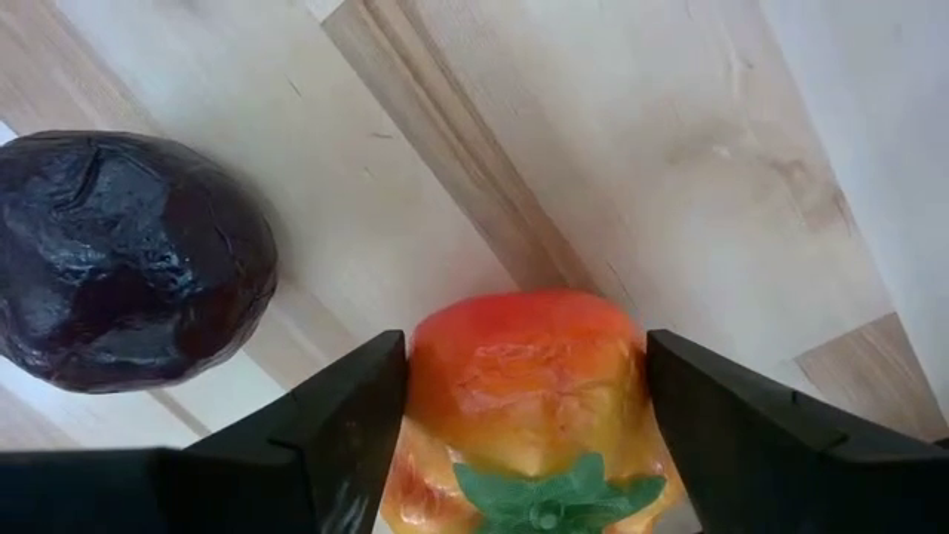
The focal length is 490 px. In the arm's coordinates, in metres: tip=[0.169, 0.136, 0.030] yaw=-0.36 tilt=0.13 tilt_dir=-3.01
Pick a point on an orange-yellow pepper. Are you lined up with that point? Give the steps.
Orange-yellow pepper: pixel (528, 393)
Spot straight below the gripper: (526, 350)
Gap right in the image ~ 0.001 m
Gap up in the image ~ 0.000 m
Image right, in the arm's axes = (cos(yaw), sin(yaw)) = (cos(-0.36), sin(-0.36)) = (0.936, -0.352)
Image up, in the arm's axes = (-sin(yaw), cos(yaw)) = (0.352, 0.936)
Move = gap right * image right + gap up * image up = 0.001 * (0.936, -0.352) + 0.000 * (0.352, 0.936) = (0.001, 0.000) m
New position = tip + move = (0.169, 0.136) + (0.001, 0.000) = (0.170, 0.136) m
Distance to move = sqrt(0.001**2 + 0.000**2) = 0.001 m
Lined up (within 0.02 m)? 0.001 < 0.02, so yes
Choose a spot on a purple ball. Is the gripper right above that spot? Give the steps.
Purple ball: pixel (134, 260)
Spot straight below the gripper: (526, 350)
Gap right in the image ~ -0.079 m
Gap up in the image ~ 0.023 m
Image right, in the arm's axes = (cos(yaw), sin(yaw)) = (cos(-0.36), sin(-0.36)) = (0.936, -0.352)
Image up, in the arm's axes = (-sin(yaw), cos(yaw)) = (0.352, 0.936)
Move = gap right * image right + gap up * image up = -0.079 * (0.936, -0.352) + 0.023 * (0.352, 0.936) = (-0.066, 0.049) m
New position = tip + move = (0.169, 0.136) + (-0.066, 0.049) = (0.103, 0.185) m
Distance to move = sqrt((-0.066)**2 + 0.049**2) = 0.082 m
Lined up (within 0.02 m)? 0.082 >= 0.02, so no
